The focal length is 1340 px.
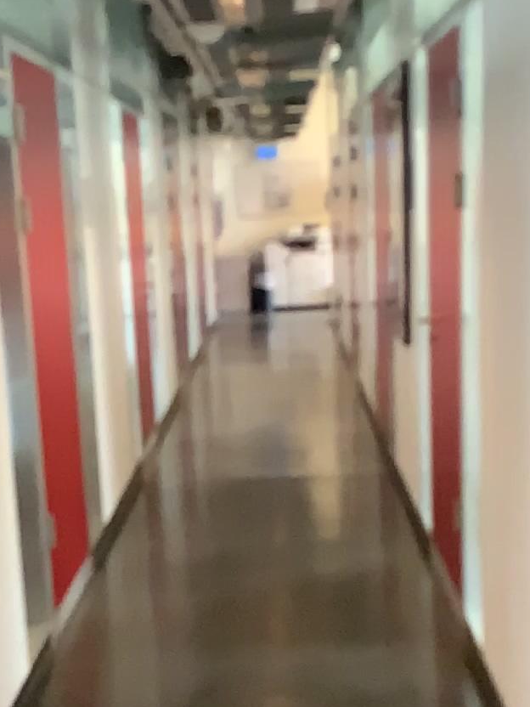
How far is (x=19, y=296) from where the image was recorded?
470 centimetres

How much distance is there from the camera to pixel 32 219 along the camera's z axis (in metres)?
4.93

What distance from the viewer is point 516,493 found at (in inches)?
147

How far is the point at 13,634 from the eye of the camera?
173 inches

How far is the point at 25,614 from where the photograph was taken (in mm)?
4633
